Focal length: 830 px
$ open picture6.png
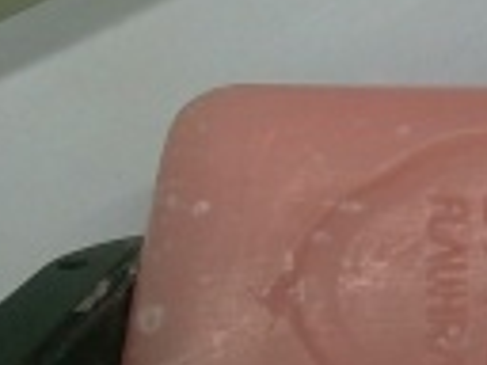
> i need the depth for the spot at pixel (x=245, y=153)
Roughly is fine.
83 millimetres.
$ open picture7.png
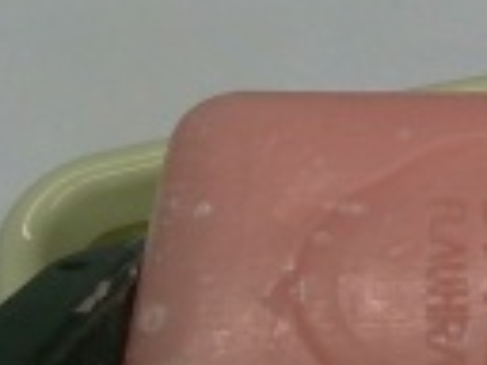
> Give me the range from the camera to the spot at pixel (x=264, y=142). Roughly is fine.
89 millimetres.
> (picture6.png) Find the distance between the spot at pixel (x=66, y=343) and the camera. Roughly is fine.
75 millimetres.
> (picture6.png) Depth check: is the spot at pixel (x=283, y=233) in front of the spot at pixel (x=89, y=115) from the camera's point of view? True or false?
True.
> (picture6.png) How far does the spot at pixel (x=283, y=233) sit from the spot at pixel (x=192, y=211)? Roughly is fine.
9 millimetres.
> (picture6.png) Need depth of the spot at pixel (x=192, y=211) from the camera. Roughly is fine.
82 millimetres.
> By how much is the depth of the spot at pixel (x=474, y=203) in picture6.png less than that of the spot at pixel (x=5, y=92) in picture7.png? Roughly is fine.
143 millimetres.
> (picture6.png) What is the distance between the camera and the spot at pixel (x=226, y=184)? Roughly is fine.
82 millimetres.
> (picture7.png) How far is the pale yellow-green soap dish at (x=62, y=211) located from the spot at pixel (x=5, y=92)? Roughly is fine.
67 millimetres.
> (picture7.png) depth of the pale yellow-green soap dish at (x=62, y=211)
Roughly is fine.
161 millimetres.
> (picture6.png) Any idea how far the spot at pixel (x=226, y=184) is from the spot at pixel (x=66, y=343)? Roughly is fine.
21 millimetres.
